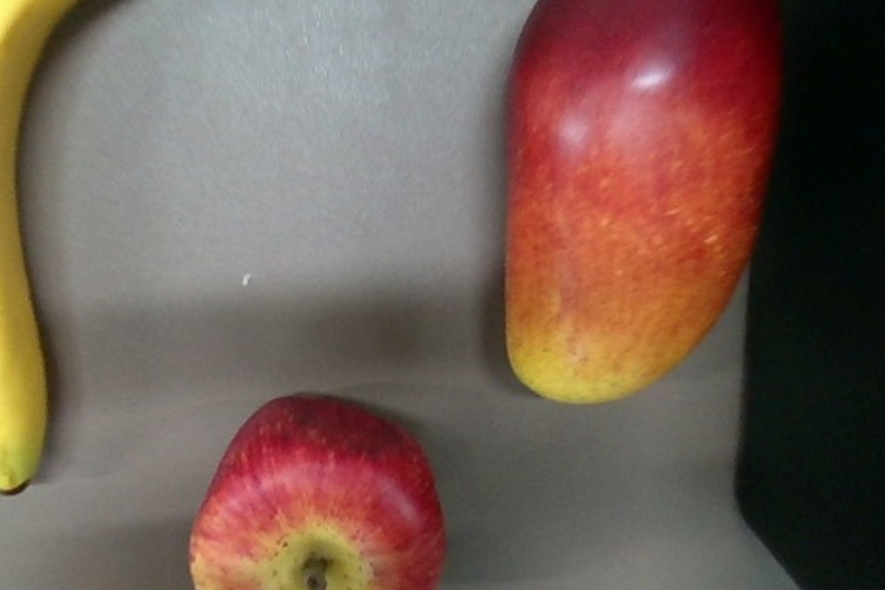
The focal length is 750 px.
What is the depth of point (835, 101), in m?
0.183
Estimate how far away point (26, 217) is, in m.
0.223
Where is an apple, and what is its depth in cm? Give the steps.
Position in the image: (317, 536)
Edges: (207, 491), (436, 583)
Apparent size = √((436 - 207)² + (583 - 491)²) = 247 px
Actual size ≈ 6.2 cm
Depth = focal length × actual size / apparent size = 750 × 6.2 / 247 = 18.8 cm
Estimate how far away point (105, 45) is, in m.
0.211
